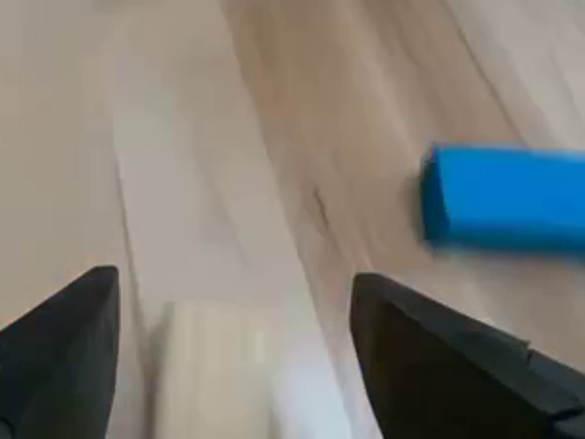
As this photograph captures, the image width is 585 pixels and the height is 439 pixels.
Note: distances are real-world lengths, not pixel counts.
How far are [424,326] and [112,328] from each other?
4.5 cm

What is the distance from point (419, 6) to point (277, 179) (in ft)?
0.286

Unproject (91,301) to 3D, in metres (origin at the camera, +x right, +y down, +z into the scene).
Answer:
(-0.029, 0.012, 0.086)

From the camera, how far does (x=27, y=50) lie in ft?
0.613

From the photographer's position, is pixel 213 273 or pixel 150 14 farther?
pixel 150 14

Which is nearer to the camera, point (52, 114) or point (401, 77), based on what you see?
point (52, 114)

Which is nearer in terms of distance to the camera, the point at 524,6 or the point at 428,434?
the point at 428,434

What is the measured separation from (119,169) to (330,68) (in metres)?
0.076

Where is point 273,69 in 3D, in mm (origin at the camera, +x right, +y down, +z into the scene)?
(-7, -48, 198)

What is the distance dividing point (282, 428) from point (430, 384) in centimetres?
7.3

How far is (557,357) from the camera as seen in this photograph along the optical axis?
171mm

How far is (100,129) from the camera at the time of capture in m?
0.178

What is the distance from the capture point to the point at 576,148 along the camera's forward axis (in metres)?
0.202

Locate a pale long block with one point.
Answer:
(211, 418)

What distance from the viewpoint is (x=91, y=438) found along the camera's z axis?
85 millimetres

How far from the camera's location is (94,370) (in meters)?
0.084

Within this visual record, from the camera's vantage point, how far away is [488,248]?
0.587ft

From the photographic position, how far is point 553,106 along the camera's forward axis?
209 mm
